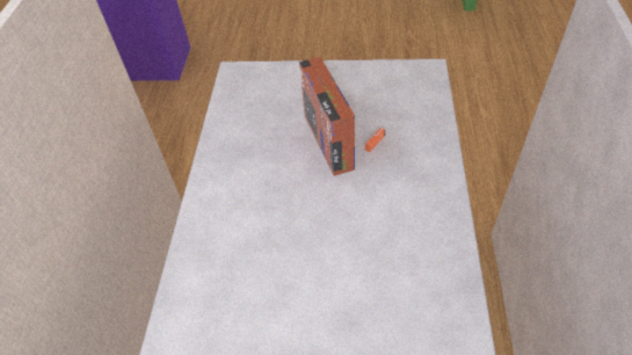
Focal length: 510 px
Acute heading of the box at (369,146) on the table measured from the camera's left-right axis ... 54°
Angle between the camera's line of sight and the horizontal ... 49°
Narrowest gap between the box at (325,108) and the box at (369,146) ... 3.7 centimeters
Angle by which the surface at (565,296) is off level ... 90°
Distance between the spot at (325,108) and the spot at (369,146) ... 14.9 centimeters
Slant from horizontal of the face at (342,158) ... 90°
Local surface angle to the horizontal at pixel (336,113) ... 1°
